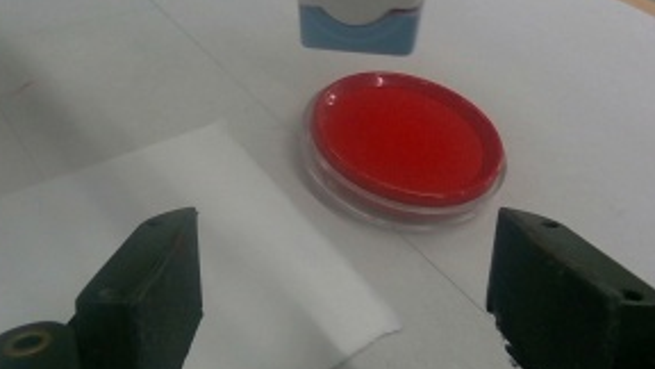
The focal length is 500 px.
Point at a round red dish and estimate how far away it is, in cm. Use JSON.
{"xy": [403, 142], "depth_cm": 18.9}
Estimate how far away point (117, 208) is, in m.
0.165
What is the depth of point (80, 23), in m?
0.235
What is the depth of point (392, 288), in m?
0.159
